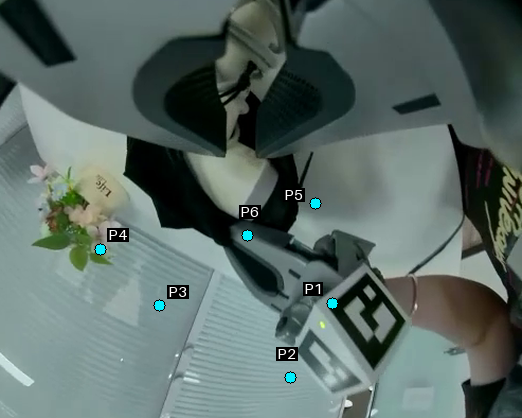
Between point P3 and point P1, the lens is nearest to point P1.
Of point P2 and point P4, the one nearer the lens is point P4.
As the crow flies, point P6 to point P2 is 0.77 m.
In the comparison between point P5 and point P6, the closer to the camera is point P6.
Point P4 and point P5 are 0.38 m apart.
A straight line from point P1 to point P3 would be 0.50 m long.
